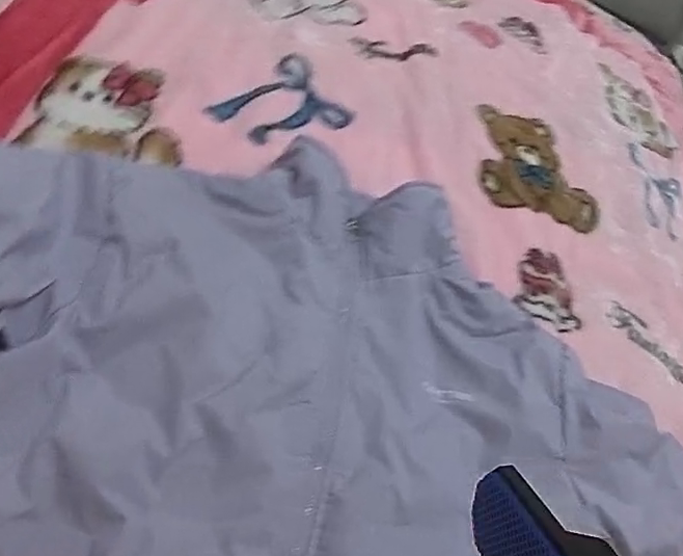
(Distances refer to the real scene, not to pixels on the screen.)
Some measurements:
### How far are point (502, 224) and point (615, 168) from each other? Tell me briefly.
It's about 33.1 centimetres.

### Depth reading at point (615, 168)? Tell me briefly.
About 94.0 centimetres from the camera.

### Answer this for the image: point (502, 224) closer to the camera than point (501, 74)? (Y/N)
Y

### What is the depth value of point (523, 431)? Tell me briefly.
Somewhere near 53.3 centimetres.

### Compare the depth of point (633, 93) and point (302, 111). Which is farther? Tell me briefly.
That would be point (633, 93).

